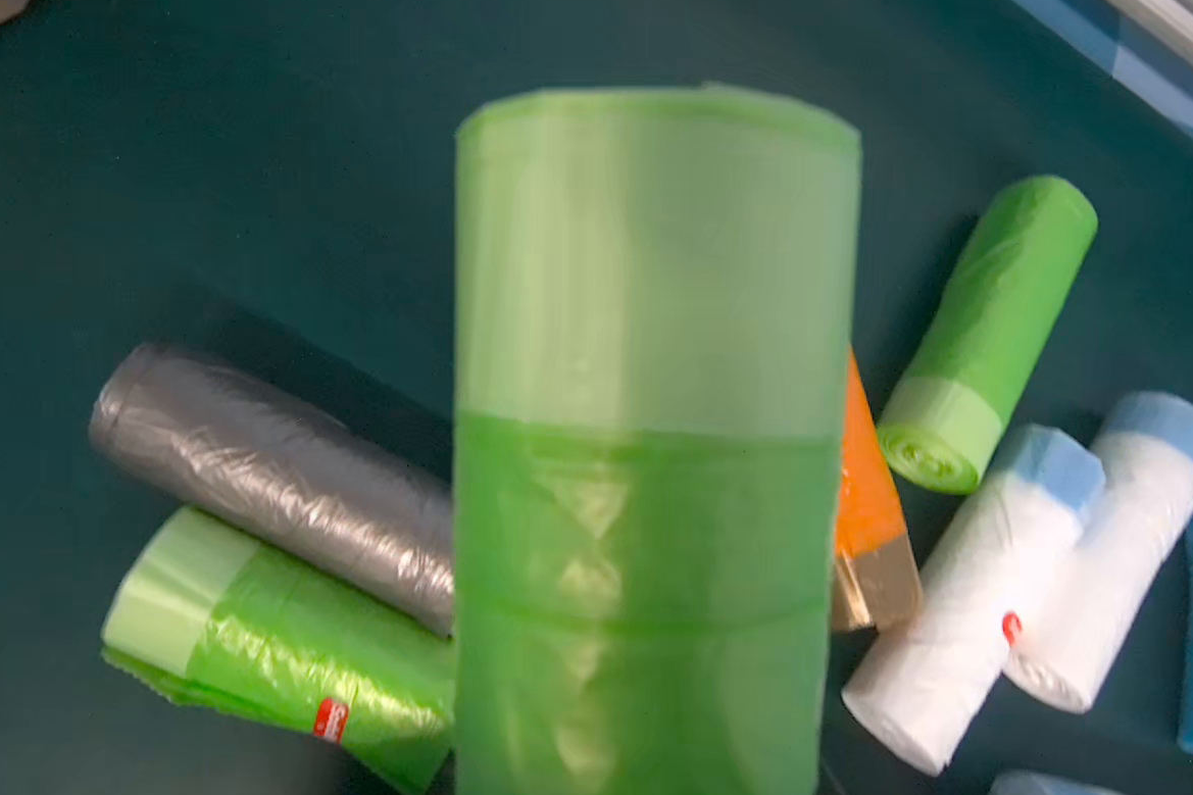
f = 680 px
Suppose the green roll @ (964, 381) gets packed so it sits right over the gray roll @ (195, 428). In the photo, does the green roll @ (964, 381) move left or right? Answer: left
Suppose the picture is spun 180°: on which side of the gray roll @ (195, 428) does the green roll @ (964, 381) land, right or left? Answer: left
